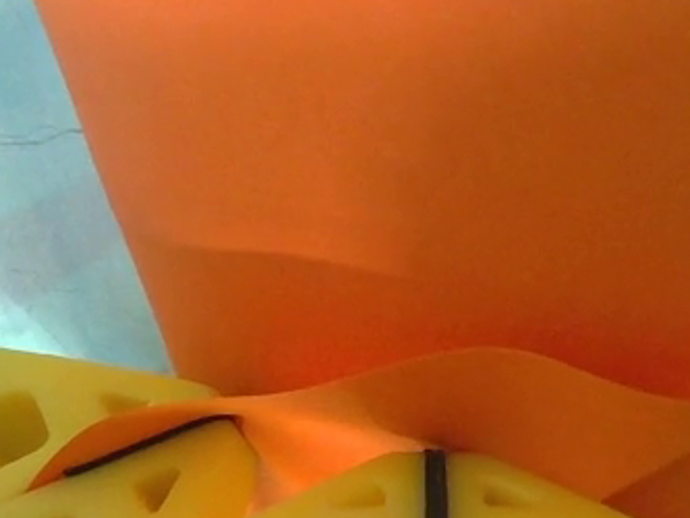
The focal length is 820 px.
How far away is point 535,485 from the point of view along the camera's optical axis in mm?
81

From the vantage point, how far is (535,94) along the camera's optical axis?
0.204ft

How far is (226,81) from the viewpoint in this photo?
0.286 feet

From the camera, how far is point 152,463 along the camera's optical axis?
0.340 ft

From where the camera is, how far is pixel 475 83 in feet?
0.215

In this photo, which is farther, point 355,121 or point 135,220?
point 135,220

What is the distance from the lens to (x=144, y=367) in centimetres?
14.2

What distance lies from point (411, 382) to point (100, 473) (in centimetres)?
3.9

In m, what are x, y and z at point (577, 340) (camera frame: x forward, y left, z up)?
(0.072, -0.021, -0.007)

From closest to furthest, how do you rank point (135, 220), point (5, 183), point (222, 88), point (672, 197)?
point (672, 197), point (222, 88), point (135, 220), point (5, 183)

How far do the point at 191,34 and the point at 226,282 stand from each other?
34 mm

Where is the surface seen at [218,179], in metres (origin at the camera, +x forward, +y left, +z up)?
(0.097, 0.015, 0.009)

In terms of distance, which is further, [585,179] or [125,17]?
[125,17]

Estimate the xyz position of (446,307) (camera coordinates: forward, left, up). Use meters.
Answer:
(0.081, -0.010, -0.005)

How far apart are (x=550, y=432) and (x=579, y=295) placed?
0.017 meters

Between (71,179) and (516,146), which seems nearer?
(516,146)

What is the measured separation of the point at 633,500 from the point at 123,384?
0.222 feet

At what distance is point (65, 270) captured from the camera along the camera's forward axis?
14.4 centimetres

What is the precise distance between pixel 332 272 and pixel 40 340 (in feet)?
0.324

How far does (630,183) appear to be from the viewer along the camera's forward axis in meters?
0.060

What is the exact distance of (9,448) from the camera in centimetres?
11.0

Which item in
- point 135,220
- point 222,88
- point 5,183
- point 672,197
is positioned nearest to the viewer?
point 672,197

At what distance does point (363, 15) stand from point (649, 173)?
28 millimetres
